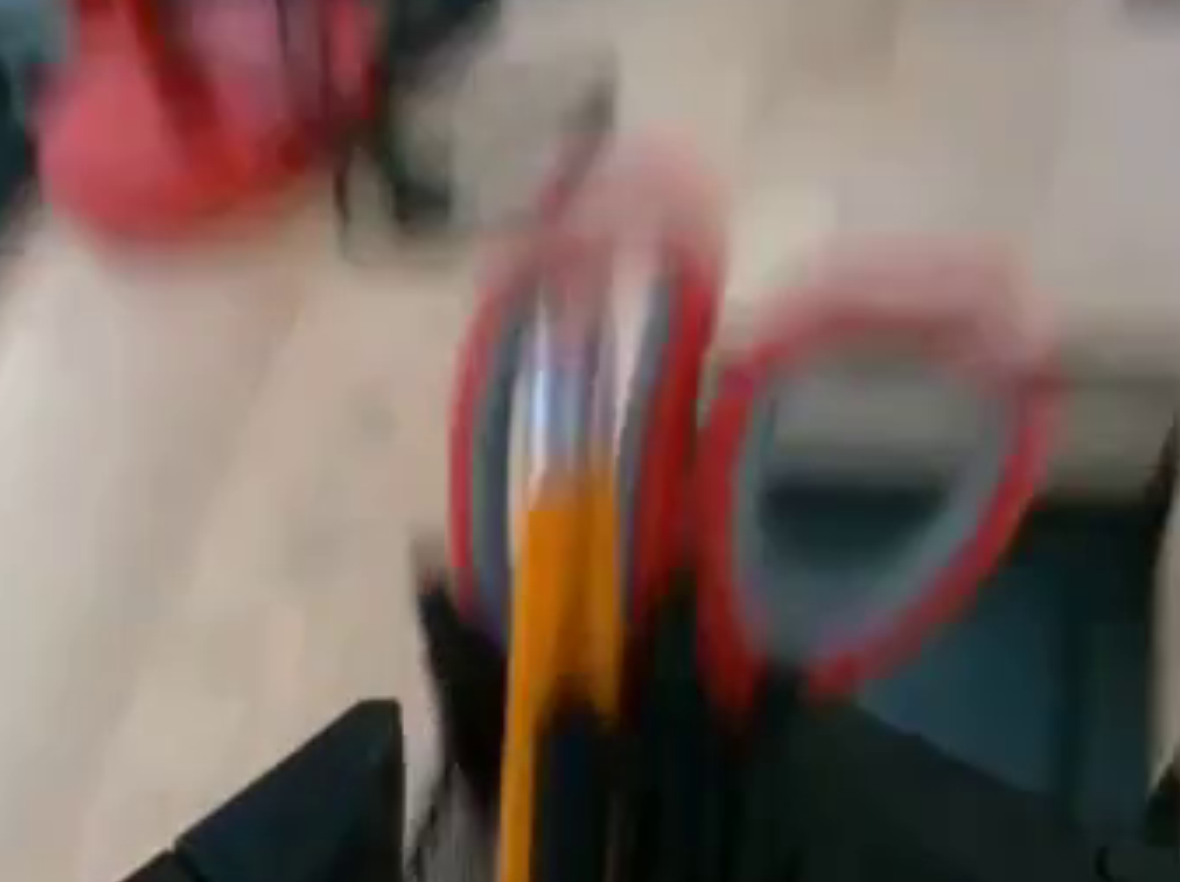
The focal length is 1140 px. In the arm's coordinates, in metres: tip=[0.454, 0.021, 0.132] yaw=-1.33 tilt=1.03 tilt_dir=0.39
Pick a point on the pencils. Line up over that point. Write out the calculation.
Pencils: pixel (544, 701)
Spot straight below the gripper: (586, 734)
Gap right in the image ~ -0.003 m
Gap up in the image ~ 0.003 m
Image right, in the arm's axes = (cos(yaw), sin(yaw)) = (cos(-1.33), sin(-1.33)) = (0.238, -0.971)
Image up, in the arm's axes = (-sin(yaw), cos(yaw)) = (0.971, 0.238)
Move = gap right * image right + gap up * image up = -0.003 * (0.238, -0.971) + 0.003 * (0.971, 0.238) = (0.002, 0.004) m
Target = tip + move = (0.454, 0.021) + (0.002, 0.004) = (0.456, 0.025) m
Distance to move = sqrt(0.002**2 + 0.004**2) = 0.004 m
Lined up before the move (within 0.02 m)? 0.004 < 0.02, so yes
